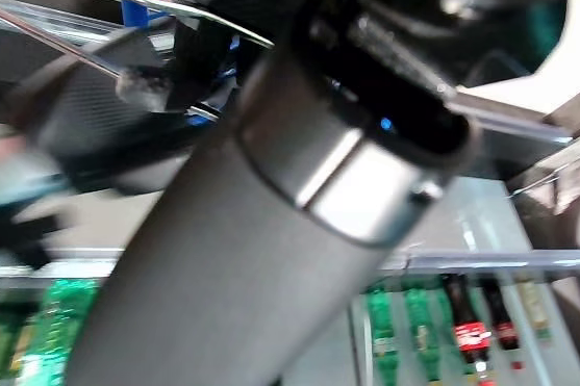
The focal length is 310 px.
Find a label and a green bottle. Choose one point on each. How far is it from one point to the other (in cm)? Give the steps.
Label: at (473, 336), depth ≈ 62.2 cm
Green bottle: at (384, 350), depth ≈ 73.4 cm
Difference in the image plane ≈ 18.5 cm
Depth difference = 73.4 - 62.2 = 11.2 cm
Straight-line distance = sqrt(difference in the image plane^2 + depth difference^2) = sqrt(18.5^2 + 11.2^2) = 21.6 cm
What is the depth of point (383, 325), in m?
0.768
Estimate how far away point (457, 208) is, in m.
1.128
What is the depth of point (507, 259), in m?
0.726
